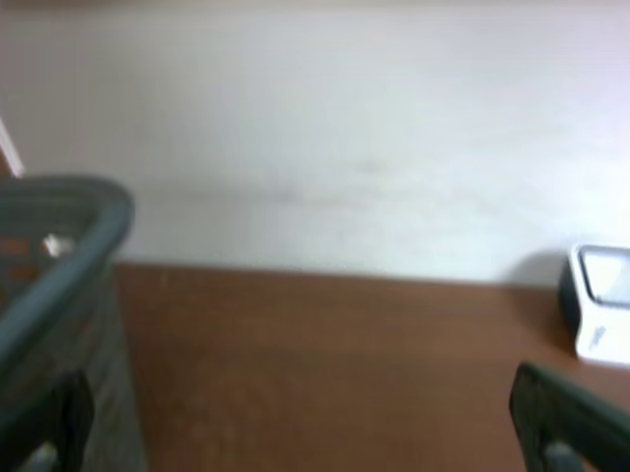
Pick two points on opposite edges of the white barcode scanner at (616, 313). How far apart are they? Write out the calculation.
Physical span ≈ 13.9 cm
Edge pixels: (616, 247), (616, 363)
Span in the image = 363 - 247 = 116 px
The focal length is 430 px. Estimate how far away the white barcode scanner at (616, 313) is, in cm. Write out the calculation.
Distance = focal length · physical span / span in the image = 430 · 13.9 / 116 = 51.5 cm
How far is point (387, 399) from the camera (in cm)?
45.7
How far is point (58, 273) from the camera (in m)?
0.19
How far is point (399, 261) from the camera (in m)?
0.62
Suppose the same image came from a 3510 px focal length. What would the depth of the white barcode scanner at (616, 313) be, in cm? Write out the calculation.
Distance = focal length · physical span / span in the image = 3510 · 13.9 / 116 = 420.6 cm
